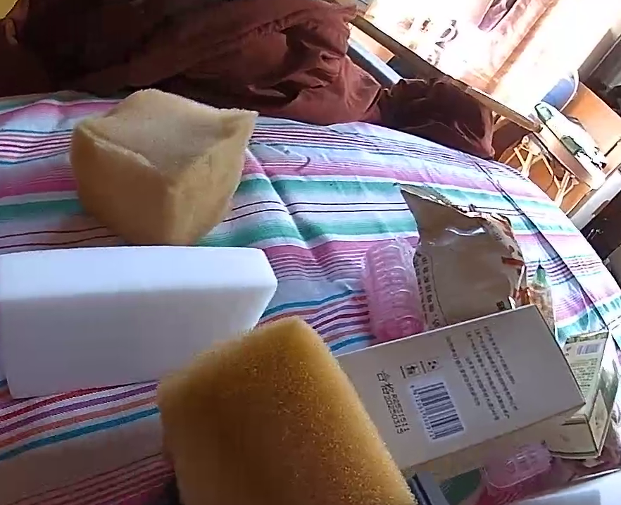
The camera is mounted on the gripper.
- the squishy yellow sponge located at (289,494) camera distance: 8.2 cm
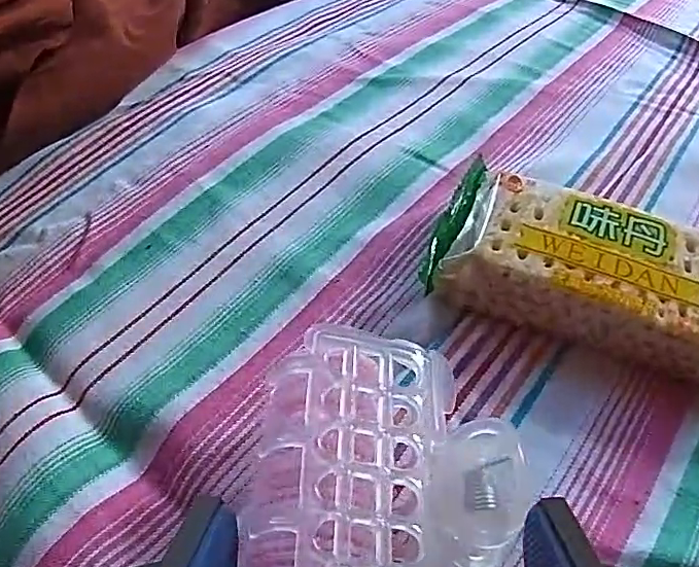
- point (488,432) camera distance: 13.7 cm
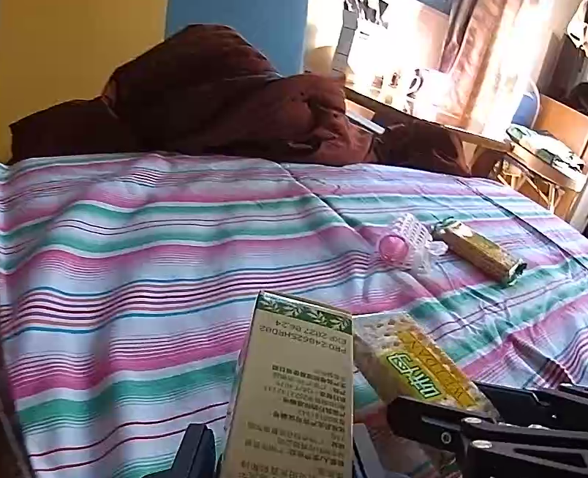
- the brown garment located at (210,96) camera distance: 48.1 cm
